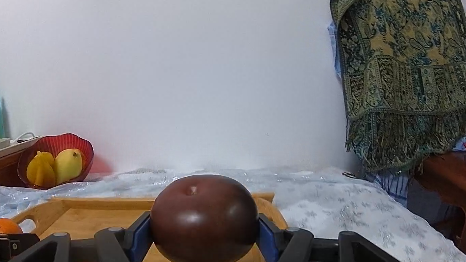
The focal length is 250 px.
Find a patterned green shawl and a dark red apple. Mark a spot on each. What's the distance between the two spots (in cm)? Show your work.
Patterned green shawl: pixel (404, 44), depth ~ 48.1 cm
Dark red apple: pixel (204, 218), depth ~ 11.4 cm
Gap in the image plane ~ 64.2 cm
Depth gap = 48.1 - 11.4 = 36.7 cm
Total distance = sqrt(gap in the image plane**2 + depth gap**2) = sqrt(64.2**2 + 36.7**2) = 73.9 cm
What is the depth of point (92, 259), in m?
0.085
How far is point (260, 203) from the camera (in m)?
0.328
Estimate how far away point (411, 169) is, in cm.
47.6
